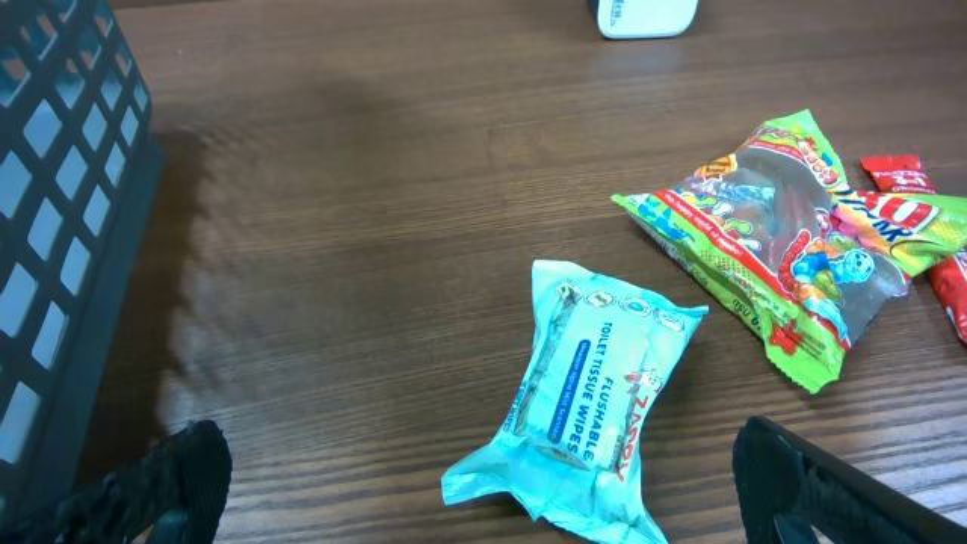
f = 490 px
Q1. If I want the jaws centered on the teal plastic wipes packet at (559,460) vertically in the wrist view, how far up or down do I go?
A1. down: 6.2 centimeters

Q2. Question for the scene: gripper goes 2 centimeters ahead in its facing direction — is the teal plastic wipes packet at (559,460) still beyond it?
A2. yes

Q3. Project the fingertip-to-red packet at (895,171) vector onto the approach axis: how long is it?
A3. around 24.4 centimeters

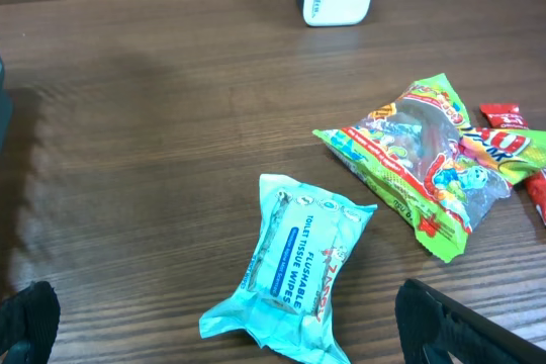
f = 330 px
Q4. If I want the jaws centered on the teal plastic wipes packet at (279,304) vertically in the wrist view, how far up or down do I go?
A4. down: 6.1 centimeters

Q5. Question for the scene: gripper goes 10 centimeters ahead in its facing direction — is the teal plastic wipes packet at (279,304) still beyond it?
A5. no

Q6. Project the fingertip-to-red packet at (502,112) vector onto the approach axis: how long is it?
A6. around 24.9 centimeters

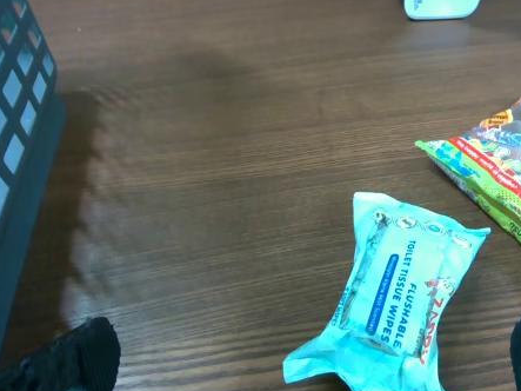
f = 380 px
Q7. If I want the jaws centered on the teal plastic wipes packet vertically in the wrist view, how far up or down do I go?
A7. down: 6.1 centimeters

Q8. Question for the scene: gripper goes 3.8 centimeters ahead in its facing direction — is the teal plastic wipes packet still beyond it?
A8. yes

